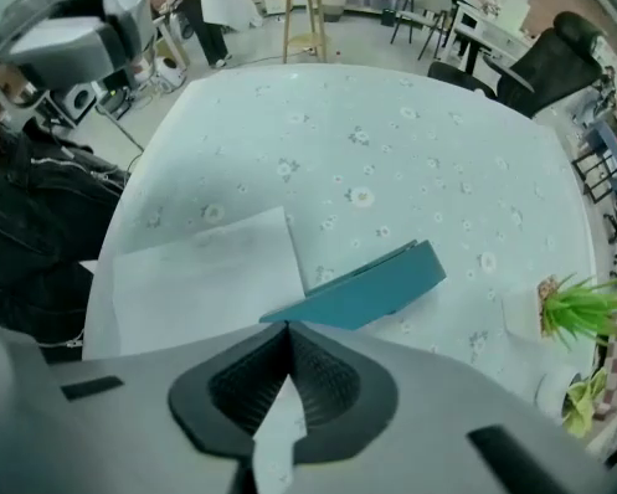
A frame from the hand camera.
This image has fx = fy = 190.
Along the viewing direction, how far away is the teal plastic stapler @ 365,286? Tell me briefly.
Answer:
About 4.3 inches.
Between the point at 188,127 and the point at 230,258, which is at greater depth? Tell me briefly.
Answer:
It would be the point at 188,127.
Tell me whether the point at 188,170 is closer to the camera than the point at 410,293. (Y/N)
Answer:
N
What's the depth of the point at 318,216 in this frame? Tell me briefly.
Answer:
It's about 6.6 inches away.
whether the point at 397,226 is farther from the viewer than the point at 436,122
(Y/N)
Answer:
N
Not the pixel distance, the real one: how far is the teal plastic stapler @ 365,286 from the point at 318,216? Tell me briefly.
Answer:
roughly 3.2 inches
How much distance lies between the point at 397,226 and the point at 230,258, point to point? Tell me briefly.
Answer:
The distance is about 6.1 inches.
